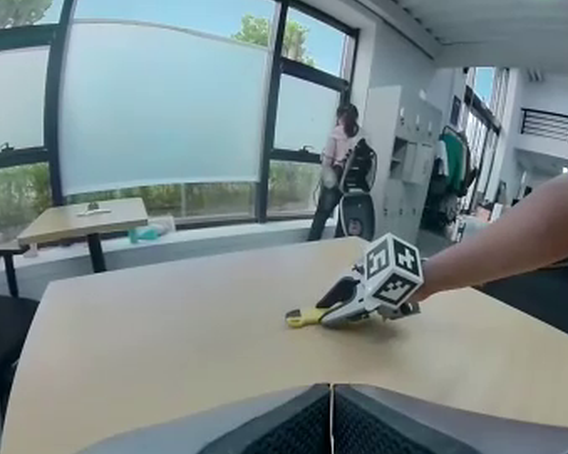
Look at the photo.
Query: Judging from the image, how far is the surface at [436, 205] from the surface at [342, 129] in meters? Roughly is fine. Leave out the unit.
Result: 2.3
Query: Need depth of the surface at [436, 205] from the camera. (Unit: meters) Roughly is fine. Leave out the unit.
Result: 3.4
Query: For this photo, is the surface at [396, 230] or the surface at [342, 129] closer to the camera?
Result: surface at [342, 129]
